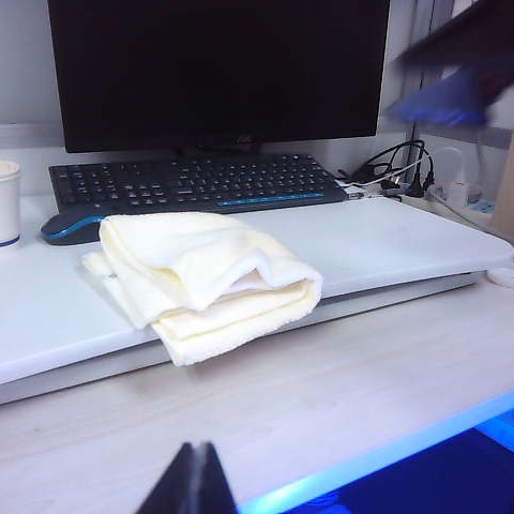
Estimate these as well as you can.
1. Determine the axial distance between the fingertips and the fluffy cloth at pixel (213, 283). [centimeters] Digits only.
28.2
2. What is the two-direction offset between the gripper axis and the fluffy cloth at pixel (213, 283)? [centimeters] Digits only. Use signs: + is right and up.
(-2.2, -13.7)
